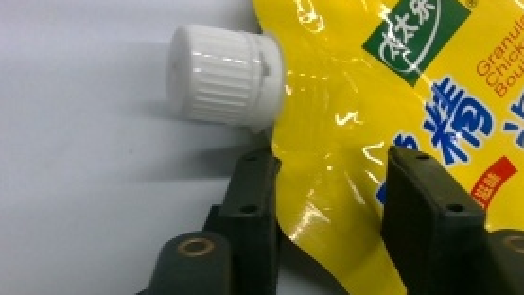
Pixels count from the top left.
> Looking from the camera, on which side of the yellow pouch seen at (523, 76) would you find the white cap seen at (224, 63), left or right?
left
> Which side of the yellow pouch seen at (523, 76), right or left in the image, would need padding to protect it from a sideways knock against the white cap seen at (224, 63)?
left
